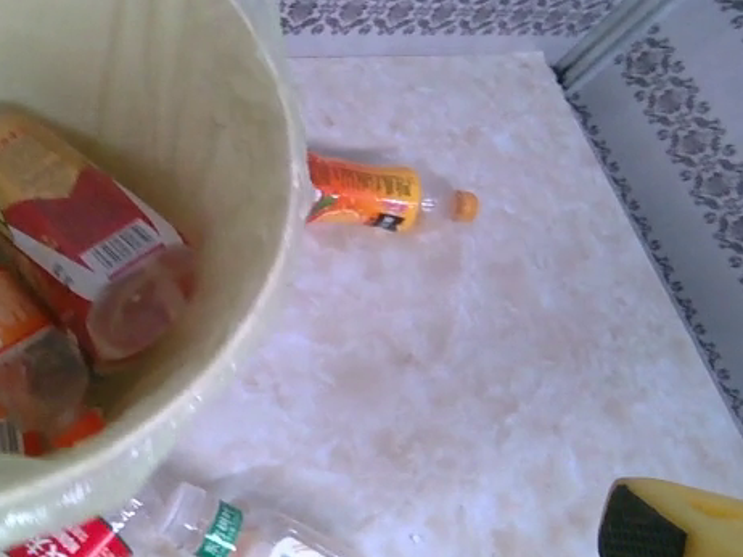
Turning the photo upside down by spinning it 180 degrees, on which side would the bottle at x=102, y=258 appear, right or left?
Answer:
right
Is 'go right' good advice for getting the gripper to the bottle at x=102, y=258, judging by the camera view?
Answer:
no
